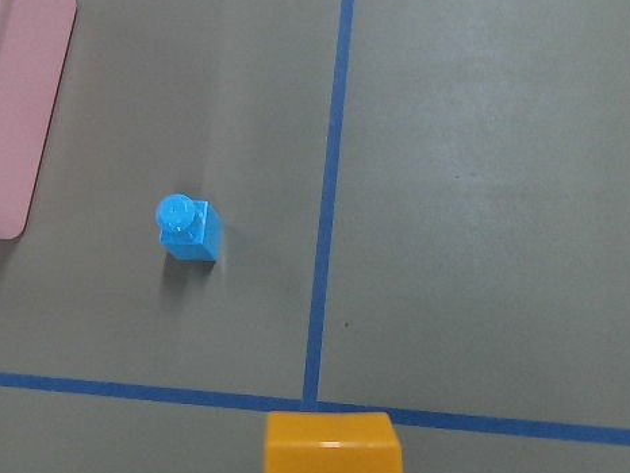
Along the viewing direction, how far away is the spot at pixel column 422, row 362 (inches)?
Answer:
16 in
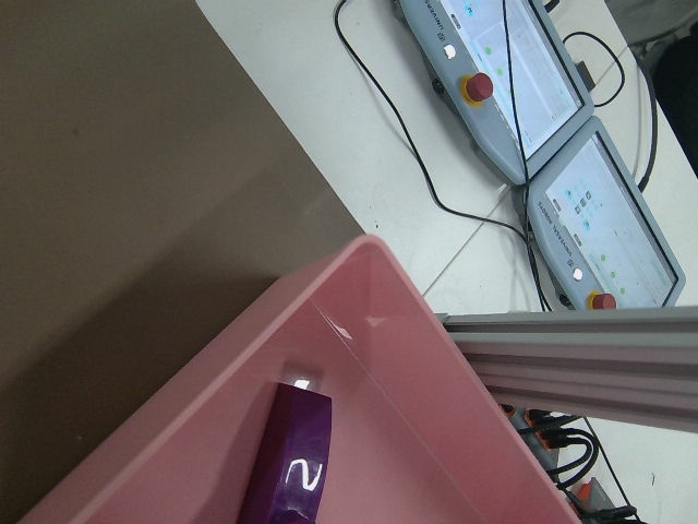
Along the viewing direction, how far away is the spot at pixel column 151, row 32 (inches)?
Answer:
12 in
